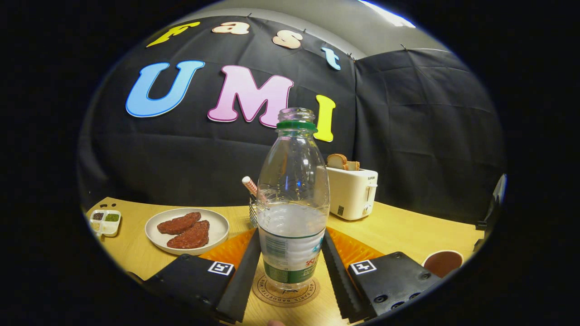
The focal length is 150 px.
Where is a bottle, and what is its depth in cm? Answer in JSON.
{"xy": [292, 181], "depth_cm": 10.3}
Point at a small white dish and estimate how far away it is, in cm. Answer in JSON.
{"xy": [218, 232], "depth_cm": 25.7}
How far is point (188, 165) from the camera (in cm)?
39.7
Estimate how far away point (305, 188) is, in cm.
10.3
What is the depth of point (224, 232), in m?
0.256
